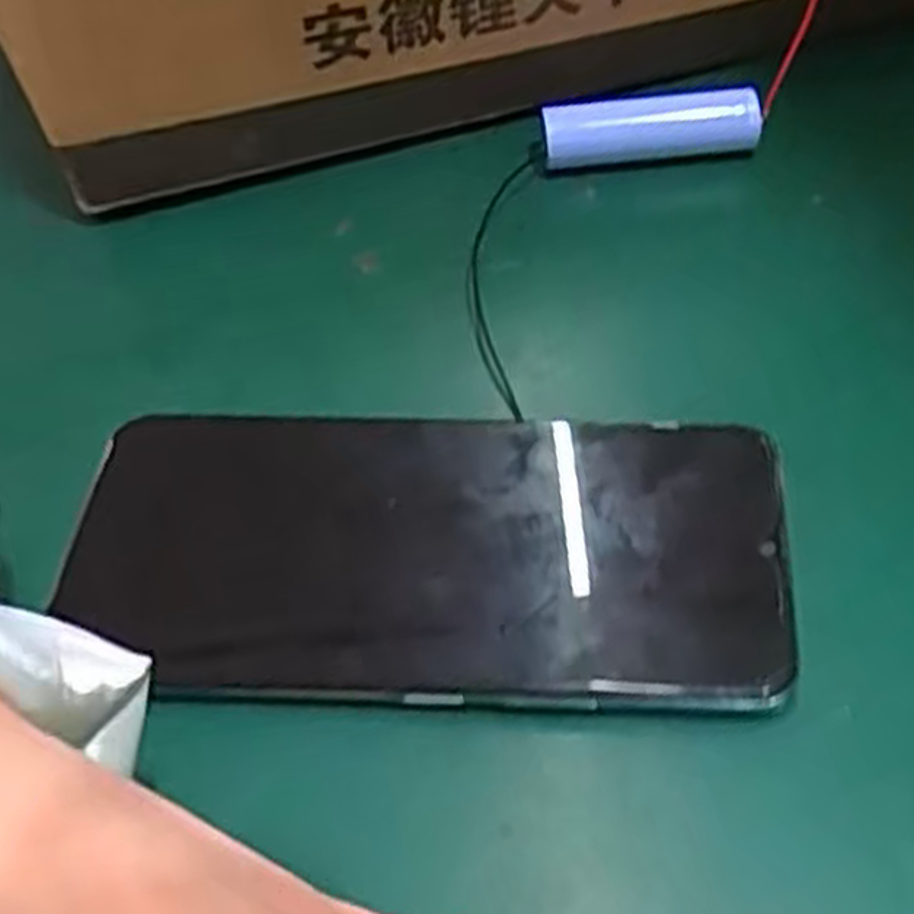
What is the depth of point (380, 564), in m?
0.25
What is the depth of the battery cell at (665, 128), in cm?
34.8
